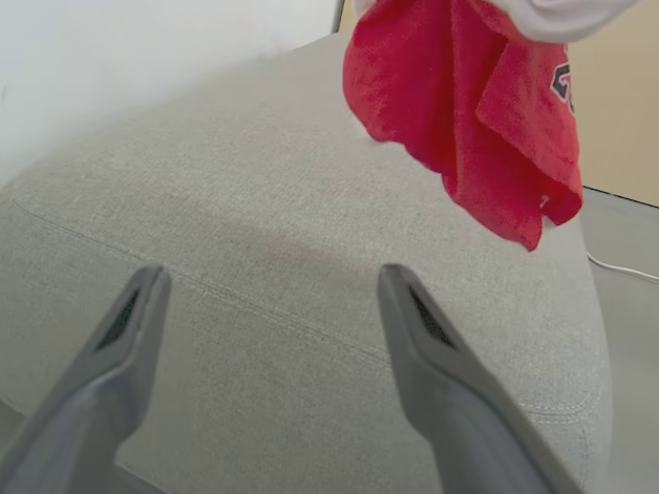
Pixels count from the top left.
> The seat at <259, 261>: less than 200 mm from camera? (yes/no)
No.
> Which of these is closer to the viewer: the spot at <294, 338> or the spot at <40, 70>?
That would be the spot at <294, 338>.
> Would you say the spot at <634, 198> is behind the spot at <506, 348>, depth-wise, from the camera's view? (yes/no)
Yes.
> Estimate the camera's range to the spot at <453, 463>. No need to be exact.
74 mm from the camera.
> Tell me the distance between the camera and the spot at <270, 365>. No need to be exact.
The spot at <270, 365> sits about 364 mm away.
